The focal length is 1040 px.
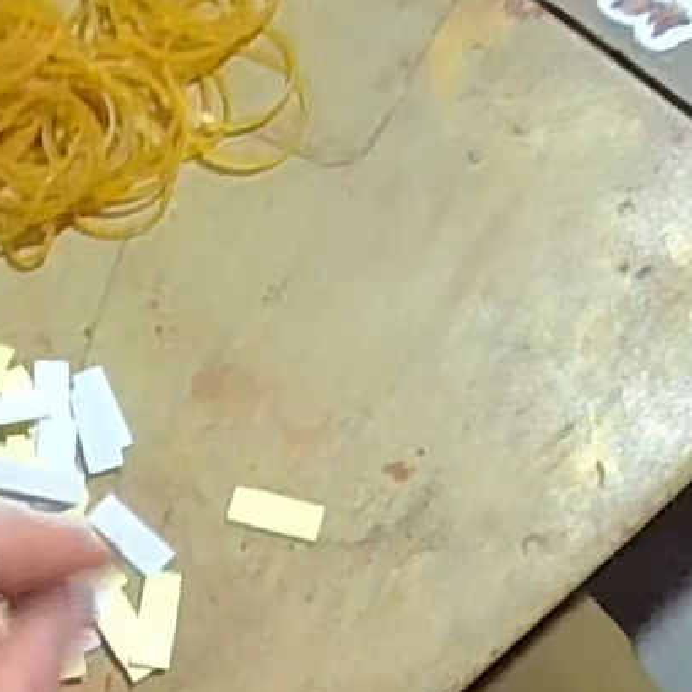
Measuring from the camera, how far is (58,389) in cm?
32.3

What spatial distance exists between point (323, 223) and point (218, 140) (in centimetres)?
4.7

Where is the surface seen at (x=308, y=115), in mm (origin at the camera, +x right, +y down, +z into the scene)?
(-13, -77, 369)

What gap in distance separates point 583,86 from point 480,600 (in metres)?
0.182

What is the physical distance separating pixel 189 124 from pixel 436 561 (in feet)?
0.557

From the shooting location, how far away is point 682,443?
1.067ft

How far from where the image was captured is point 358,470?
319 millimetres

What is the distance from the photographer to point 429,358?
0.334 metres

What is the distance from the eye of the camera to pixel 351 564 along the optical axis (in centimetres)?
30.6

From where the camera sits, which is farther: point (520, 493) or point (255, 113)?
point (255, 113)

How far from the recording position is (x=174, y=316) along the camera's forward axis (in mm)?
337

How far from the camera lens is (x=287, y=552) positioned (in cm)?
30.7

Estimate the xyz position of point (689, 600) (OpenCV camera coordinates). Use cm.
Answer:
(35.3, 26.2, 105.1)

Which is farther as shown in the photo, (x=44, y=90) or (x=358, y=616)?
(x=44, y=90)

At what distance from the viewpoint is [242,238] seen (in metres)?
0.349

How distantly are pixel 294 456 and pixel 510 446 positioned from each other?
67 mm

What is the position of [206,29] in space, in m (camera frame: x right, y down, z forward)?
(-0.048, -0.108, 0.378)

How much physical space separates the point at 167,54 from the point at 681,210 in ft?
0.595

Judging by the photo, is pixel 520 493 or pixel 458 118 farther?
pixel 458 118

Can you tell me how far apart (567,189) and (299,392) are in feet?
0.376

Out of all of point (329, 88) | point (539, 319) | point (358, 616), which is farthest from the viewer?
point (329, 88)

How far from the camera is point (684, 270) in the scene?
349mm

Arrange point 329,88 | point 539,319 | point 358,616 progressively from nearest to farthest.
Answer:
1. point 358,616
2. point 539,319
3. point 329,88
